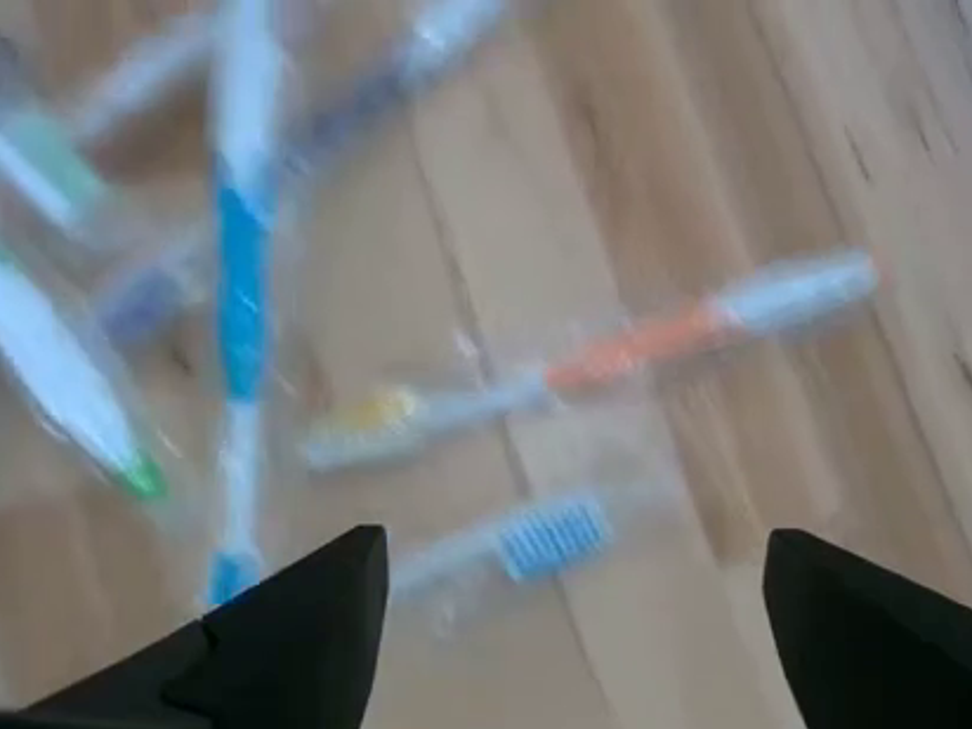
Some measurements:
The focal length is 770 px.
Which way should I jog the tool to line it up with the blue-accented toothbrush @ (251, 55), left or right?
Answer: I'd say left.
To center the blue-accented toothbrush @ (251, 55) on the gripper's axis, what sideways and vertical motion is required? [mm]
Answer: The gripper should go 75 mm to the left and 76 mm up.
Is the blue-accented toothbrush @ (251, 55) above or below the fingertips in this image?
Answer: The blue-accented toothbrush @ (251, 55) appears above the fingertips in the image.
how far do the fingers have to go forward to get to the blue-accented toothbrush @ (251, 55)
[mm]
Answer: Roughly 116 mm.
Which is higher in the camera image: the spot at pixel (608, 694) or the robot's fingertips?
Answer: The robot's fingertips are higher in the camera image.
